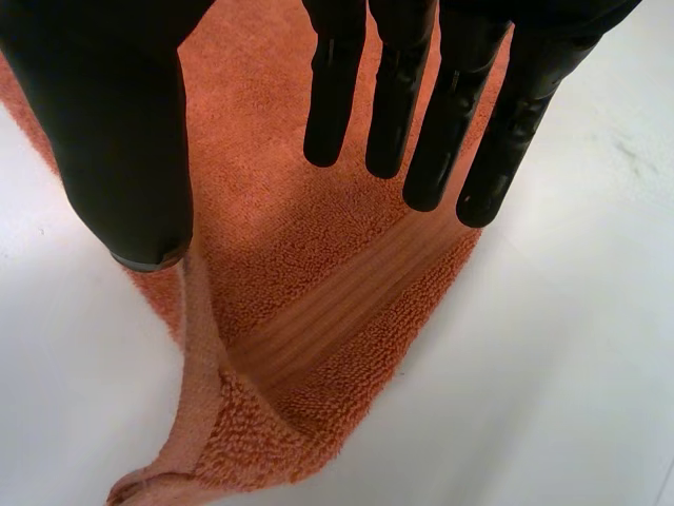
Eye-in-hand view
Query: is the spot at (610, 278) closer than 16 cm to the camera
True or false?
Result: False
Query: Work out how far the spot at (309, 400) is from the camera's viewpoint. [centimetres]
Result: 15.8 cm
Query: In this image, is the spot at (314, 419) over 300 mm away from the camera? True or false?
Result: False
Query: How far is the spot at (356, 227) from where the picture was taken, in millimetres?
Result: 205 mm
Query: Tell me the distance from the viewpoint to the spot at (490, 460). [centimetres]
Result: 16.9 cm
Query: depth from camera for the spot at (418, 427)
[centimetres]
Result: 16.8 cm
